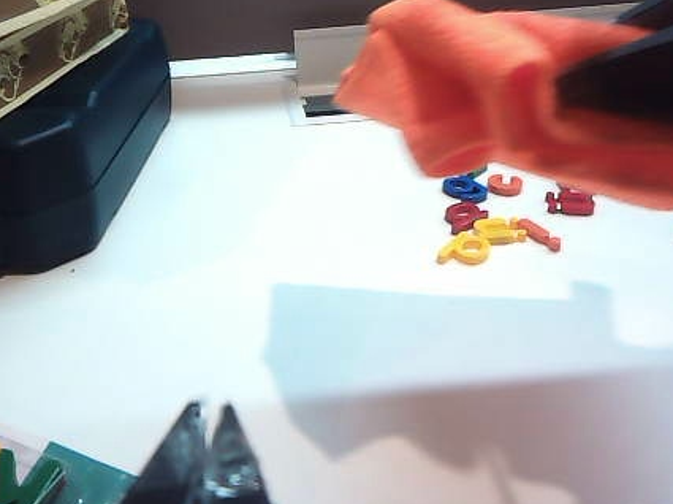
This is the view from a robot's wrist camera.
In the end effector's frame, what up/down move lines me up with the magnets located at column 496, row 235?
Down 7.2 in.

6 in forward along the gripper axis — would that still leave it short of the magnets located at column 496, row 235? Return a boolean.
True

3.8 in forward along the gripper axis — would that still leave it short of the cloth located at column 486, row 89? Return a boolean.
True

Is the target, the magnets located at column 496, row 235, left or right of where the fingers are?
Right.

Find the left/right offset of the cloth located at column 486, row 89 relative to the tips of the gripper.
Right 2.9 in.

